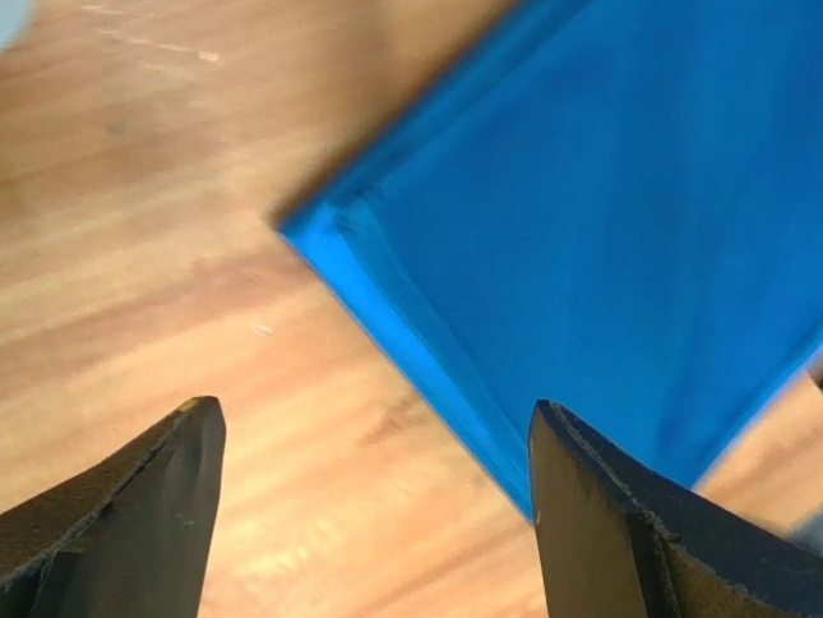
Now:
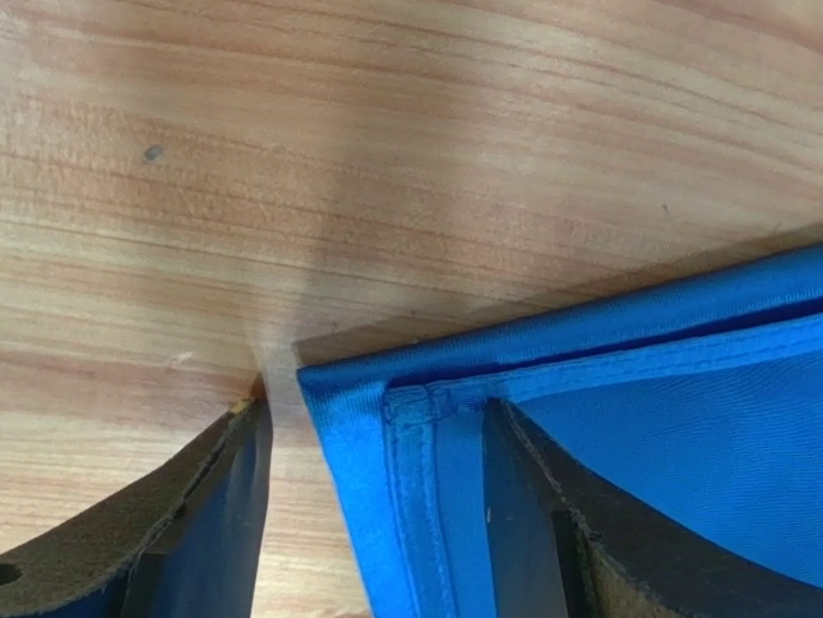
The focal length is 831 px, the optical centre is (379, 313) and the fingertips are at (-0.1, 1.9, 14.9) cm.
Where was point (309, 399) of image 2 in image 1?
[292, 243]
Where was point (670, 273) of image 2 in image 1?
[467, 42]
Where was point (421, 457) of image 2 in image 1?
[382, 247]
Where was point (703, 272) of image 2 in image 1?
[484, 33]
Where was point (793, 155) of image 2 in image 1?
out of view
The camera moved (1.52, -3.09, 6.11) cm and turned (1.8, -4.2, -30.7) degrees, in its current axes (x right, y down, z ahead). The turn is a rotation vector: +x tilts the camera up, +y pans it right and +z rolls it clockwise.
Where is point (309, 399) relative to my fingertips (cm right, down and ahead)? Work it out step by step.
Match in image 1: (292, 243)
Lens distortion: small
Corrected for the turn = (292, 243) rotated by (-1.8, 4.2, 30.7) degrees = (391, 250)
Parallax in y = 250 − 399 = -149 px
Pixels from centre = 250 − 313 = -63 px
Depth = (focal length × move down − pixels from centre × move ahead) ÷ parallax = (831 × (-3.09) − (-63) × 6.11) ÷ (-149) = (-2567.79 − (-384.93)) ÷ (-149) = -2182.86 ÷ (-149) = 14.7 cm
Right of the camera = (x − centre x) × depth ÷ focal length = (309 − 379) × 14.7 ÷ 831 = -1.2 cm
Down from the camera = (y − centre y) × depth ÷ focal length = (399 − 313) × 14.7 ÷ 831 = 1.5 cm
Offset = (right, down, depth) − fingertips = (-1.2, 1.5, 14.7) − (-0.1, 1.9, 14.9) = (-1.1, -0.4, -0.2) cm
Between the fingers? yes
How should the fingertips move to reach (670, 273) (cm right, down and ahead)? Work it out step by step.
Match in image 1: (467, 42)
Lens distortion: small
Corrected for the turn = (467, 42) rotated by (-1.8, 4.2, 30.7) degrees = (646, 164)
Parallax in y = 164 − 273 = -109 px
Pixels from centre = 164 − 313 = -149 px
Depth = (focal length × move down − pixels from centre × move ahead) ÷ parallax = (831 × (-3.09) − (-149) × 6.11) ÷ (-109) = (-2567.79 − (-910.39)) ÷ (-109) = -1657.4 ÷ (-109) = 15.2 cm
Right of the camera = (x − centre x) × depth ÷ focal length = (670 − 379) × 15.2 ÷ 831 = 5.3 cm
Down from the camera = (y − centre y) × depth ÷ focal length = (273 − 313) × 15.2 ÷ 831 = -0.7 cm
Offset = (right, down, depth) − fingertips = (5.3, -0.7, 15.2) − (-0.1, 1.9, 14.9) = (5.4, -2.6, 0.3) cm
Between the fingers? no
